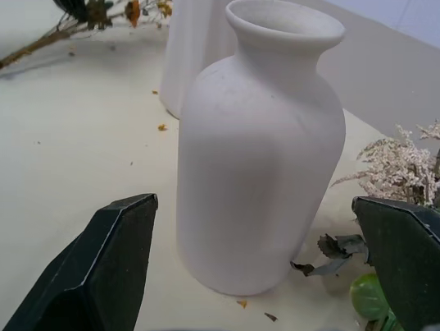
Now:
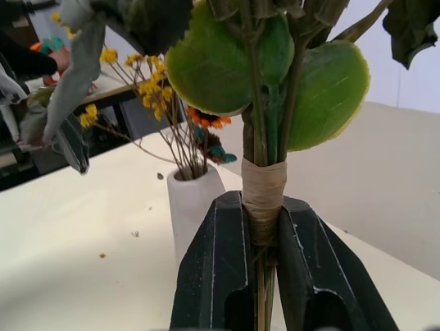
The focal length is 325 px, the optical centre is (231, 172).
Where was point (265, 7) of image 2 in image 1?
moved
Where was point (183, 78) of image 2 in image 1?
moved
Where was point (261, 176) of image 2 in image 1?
moved
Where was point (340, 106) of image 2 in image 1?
moved
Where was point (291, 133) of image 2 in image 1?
moved
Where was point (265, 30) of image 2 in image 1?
moved
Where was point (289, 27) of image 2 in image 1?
moved
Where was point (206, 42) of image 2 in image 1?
moved
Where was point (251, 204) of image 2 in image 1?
moved
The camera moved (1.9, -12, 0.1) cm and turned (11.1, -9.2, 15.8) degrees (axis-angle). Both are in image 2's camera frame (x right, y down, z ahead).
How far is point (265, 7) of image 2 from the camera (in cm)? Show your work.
In image 1: it moved, so can't triangulate
Depth ≈ 6.7 cm
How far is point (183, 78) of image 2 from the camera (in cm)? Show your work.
In image 1: it moved, so can't triangulate
Depth ≈ 7.7 cm
